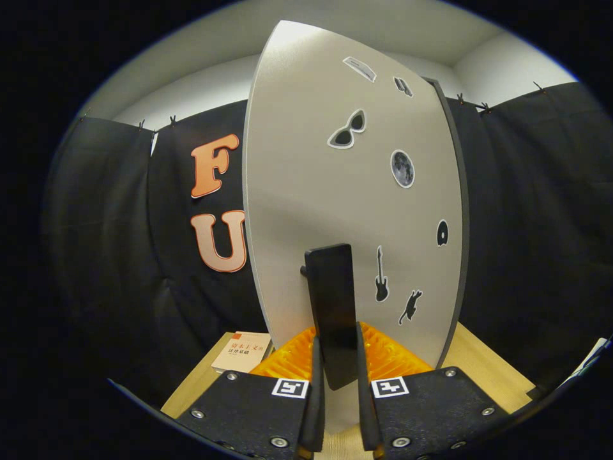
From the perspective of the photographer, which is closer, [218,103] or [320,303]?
[320,303]

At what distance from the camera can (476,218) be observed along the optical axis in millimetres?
724

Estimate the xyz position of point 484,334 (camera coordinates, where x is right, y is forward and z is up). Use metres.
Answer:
(0.912, 0.662, -0.639)

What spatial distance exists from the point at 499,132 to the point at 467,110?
21.1cm

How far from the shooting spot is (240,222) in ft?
2.539

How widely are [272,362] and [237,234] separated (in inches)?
28.92

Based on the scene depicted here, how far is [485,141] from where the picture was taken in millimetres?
645

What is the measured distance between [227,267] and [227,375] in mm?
788

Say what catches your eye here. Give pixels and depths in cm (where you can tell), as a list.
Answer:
- pale shoe cabinet door (321, 191)
- book (241, 352): 52.3 cm
- wooden table (487, 370)
- door handle (334, 307)

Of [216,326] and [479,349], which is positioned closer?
[479,349]

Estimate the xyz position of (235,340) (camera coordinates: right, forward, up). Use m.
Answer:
(-0.263, 0.598, -0.427)

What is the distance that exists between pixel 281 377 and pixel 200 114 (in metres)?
1.157

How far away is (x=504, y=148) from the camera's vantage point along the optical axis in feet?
1.890

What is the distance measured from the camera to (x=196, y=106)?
2.682 feet

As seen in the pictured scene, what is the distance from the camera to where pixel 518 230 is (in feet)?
1.875

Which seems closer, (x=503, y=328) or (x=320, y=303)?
(x=320, y=303)

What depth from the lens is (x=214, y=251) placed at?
0.797 metres

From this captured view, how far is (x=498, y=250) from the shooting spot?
66.3 cm
